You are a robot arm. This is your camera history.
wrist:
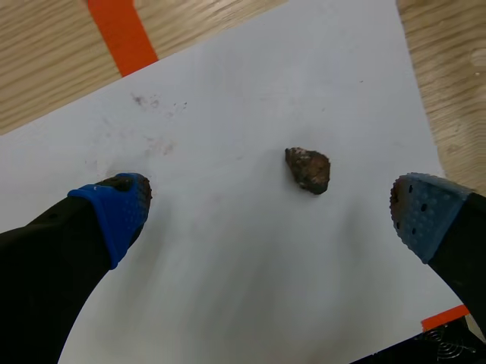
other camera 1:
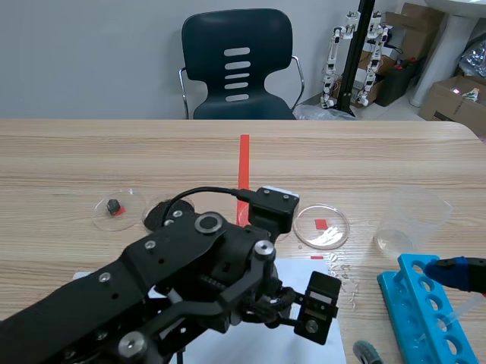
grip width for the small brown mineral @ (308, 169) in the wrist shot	1.9 centimetres
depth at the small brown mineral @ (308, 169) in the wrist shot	13.9 centimetres
